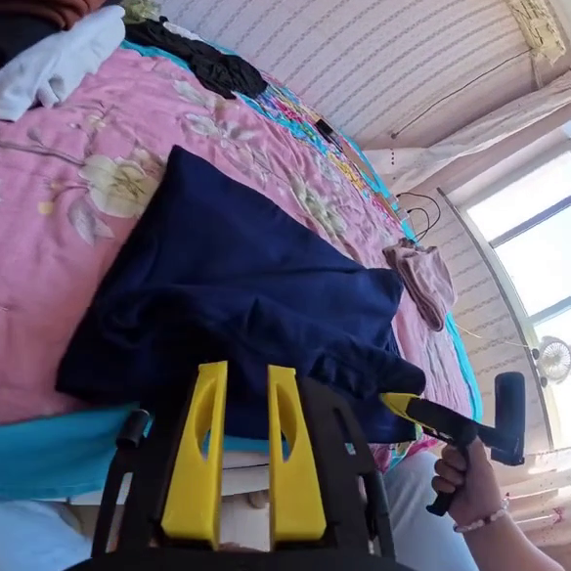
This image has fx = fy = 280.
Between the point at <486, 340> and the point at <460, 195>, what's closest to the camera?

point at <486, 340>

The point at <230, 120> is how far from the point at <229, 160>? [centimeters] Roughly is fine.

20

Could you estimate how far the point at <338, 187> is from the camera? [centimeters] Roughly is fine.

82

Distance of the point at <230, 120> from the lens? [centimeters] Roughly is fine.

58

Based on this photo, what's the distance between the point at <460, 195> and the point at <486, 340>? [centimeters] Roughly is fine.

127

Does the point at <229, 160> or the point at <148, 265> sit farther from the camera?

point at <229, 160>

